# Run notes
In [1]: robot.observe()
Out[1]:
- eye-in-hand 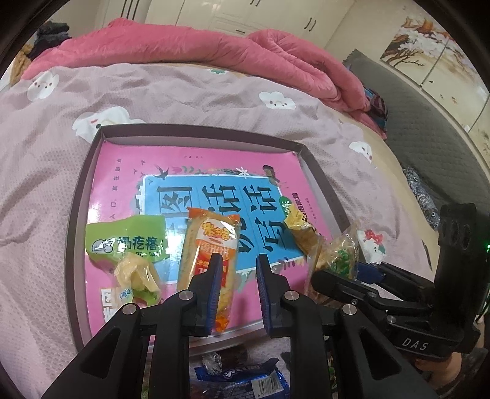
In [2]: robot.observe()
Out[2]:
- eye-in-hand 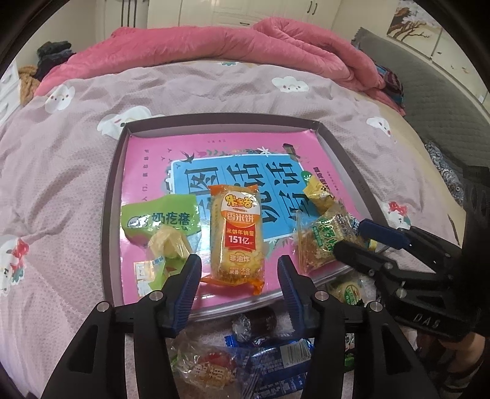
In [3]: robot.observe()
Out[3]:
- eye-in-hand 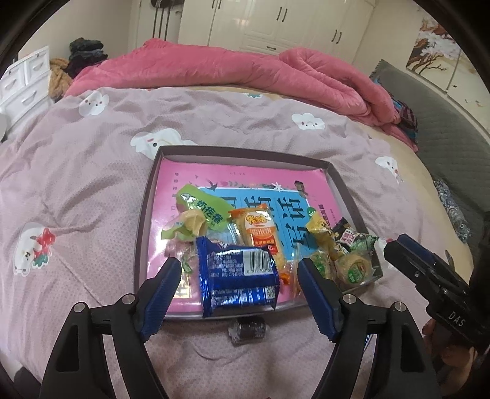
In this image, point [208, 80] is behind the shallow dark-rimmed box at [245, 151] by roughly 22.9 cm.
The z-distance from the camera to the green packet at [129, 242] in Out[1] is 12.8 cm.
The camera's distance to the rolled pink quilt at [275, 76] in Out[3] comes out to 56.3 cm.
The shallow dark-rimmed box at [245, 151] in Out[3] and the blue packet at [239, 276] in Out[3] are 20.2 cm apart.
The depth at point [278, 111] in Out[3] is 41.8 cm.
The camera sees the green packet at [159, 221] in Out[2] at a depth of 15.1 cm.
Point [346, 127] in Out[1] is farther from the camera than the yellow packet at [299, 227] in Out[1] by 32.3 cm.
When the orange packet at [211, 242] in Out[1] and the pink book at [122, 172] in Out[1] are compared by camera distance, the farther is the pink book.
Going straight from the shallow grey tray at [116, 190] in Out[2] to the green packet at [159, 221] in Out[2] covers 6.2 cm.
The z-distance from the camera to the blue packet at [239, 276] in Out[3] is 14.8 cm.
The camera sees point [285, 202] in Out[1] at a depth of 23.6 cm.
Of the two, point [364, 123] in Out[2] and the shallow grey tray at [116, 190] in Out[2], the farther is point [364, 123] in Out[2].
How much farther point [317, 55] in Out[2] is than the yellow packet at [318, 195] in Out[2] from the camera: 36.6 cm.
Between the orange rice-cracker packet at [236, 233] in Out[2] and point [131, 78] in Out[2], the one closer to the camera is the orange rice-cracker packet at [236, 233] in Out[2].
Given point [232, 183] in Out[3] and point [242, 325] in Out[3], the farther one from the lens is point [232, 183] in Out[3].
